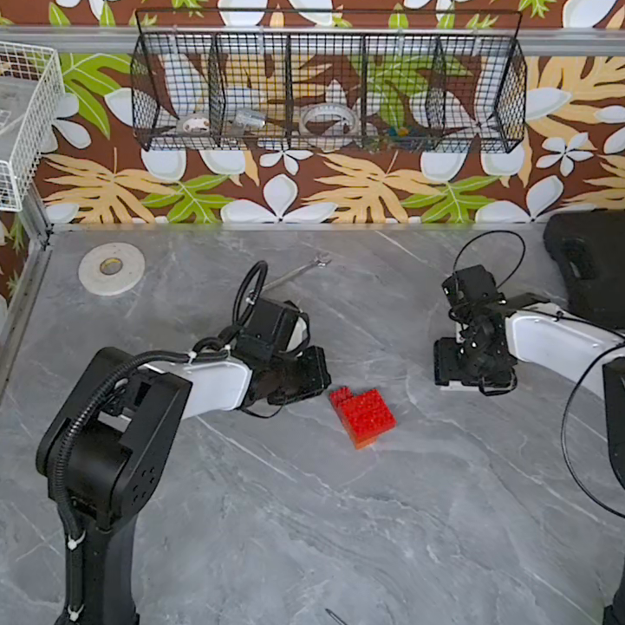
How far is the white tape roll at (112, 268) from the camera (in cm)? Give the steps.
Opposite edges: (78, 268), (147, 268)
Real size ≈ 12.7 cm
Size in the image = 147 - 78 = 69 px
Focal length ≈ 640 px
Distance = focal length × real size / size in the image = 640 × 12.7 / 69 = 117.8 cm
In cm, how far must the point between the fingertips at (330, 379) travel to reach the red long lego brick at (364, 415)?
9.0
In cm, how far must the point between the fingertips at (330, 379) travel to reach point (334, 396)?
3.2
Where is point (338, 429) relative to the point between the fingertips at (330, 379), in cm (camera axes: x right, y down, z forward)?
1.1, 7.0, -4.5
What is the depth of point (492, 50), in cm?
93.9
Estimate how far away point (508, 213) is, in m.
1.245
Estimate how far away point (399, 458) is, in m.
0.940
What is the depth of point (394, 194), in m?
1.209
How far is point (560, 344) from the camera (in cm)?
65.1
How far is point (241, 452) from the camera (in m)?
0.938
